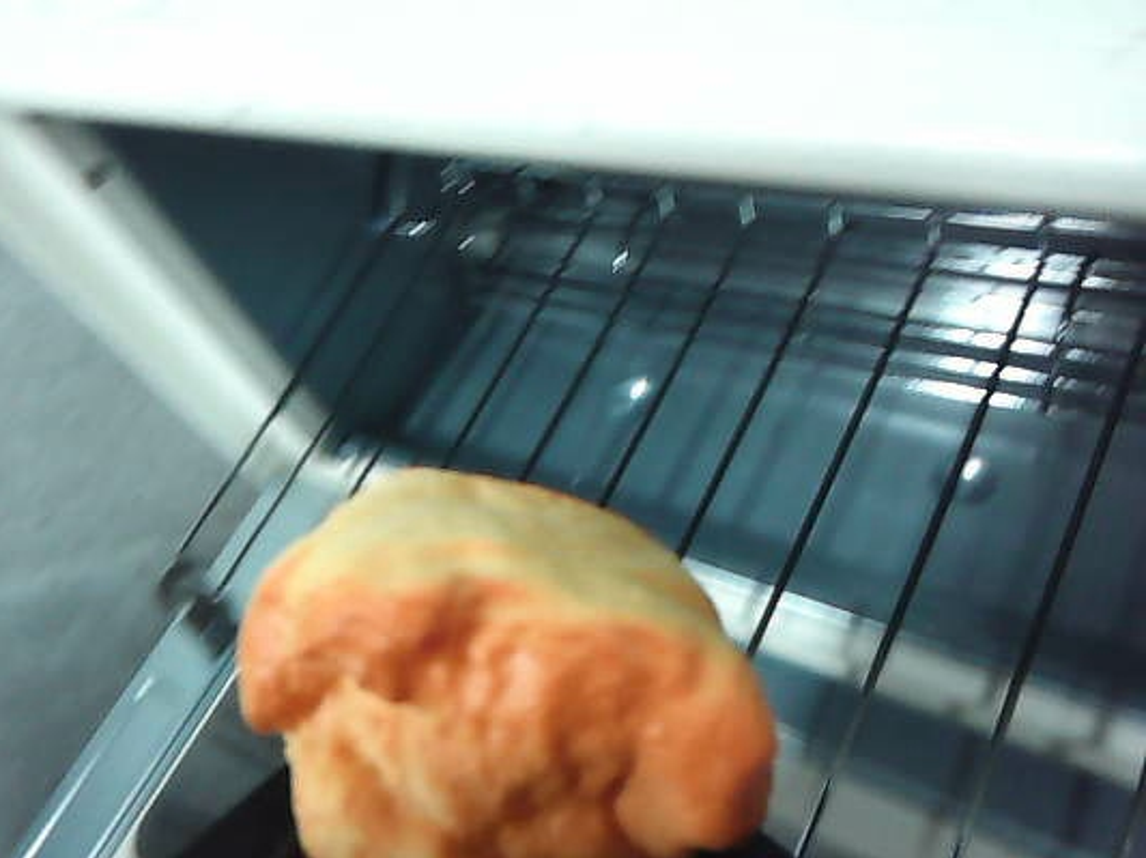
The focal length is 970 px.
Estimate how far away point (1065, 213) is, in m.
0.08
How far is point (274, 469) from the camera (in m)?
0.32
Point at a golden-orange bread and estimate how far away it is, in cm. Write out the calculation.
Position in the image: (517, 708)
Edges: (298, 826), (748, 666)
Size in the image = √((748 − 298)² + (826 − 666)²) = 478 px
Actual size ≈ 4.2 cm
Depth = focal length × actual size ÷ size in the image = 970 × 4.2 ÷ 478 = 8.5 cm
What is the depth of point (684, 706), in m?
0.08
